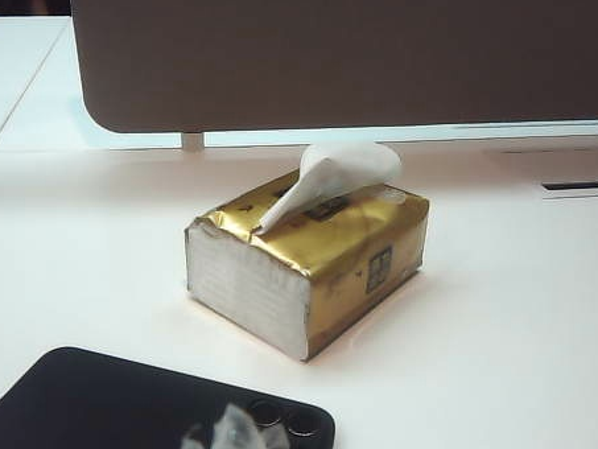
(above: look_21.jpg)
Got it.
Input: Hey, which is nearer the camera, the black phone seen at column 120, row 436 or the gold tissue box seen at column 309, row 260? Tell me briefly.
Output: Closer: the black phone
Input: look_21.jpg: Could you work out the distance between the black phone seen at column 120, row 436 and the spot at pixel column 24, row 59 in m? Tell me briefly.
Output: Approximately 0.768 meters.
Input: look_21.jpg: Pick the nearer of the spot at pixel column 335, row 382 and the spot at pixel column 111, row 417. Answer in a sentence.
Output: It looks like the spot at pixel column 111, row 417 is nearer.
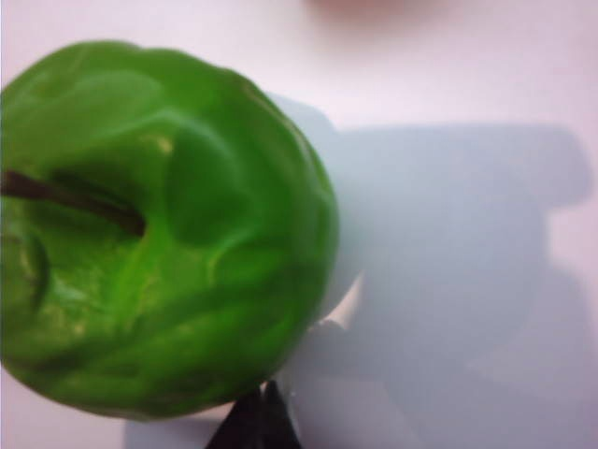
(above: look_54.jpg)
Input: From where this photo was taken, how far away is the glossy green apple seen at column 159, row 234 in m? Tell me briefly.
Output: Depth: 0.066 meters.
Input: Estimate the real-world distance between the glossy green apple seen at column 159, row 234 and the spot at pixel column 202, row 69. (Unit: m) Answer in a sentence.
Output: It's about 0.030 meters.
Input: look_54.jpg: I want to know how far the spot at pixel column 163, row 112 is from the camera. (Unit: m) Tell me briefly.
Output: Around 0.066 meters.
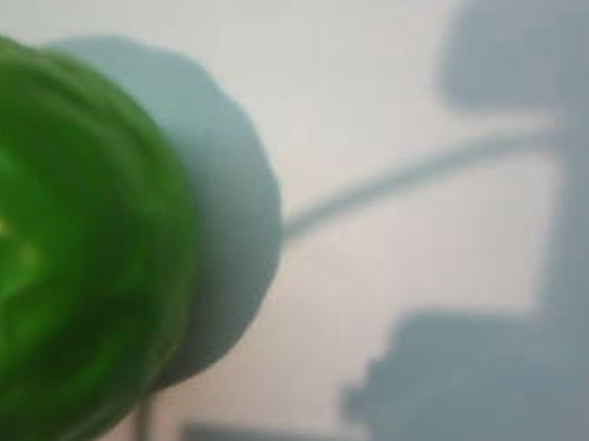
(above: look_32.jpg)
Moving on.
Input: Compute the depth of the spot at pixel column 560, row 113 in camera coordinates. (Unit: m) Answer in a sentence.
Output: It's about 0.165 meters away.
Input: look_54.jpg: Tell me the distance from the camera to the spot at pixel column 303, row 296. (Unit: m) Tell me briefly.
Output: Estimated at 0.081 meters.
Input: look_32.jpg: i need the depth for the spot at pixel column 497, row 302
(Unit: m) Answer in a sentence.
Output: It's roughly 0.169 meters from the lens.
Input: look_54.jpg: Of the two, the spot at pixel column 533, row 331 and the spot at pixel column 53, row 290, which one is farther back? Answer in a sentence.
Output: The spot at pixel column 533, row 331, it's more distant.
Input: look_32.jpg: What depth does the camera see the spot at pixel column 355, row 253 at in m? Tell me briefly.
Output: Somewhere near 0.175 meters.
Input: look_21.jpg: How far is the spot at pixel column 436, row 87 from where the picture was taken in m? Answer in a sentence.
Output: The camera is 0.630 meters from the spot at pixel column 436, row 87.
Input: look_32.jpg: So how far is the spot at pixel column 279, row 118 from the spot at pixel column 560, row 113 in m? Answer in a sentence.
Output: It's about 0.056 meters.
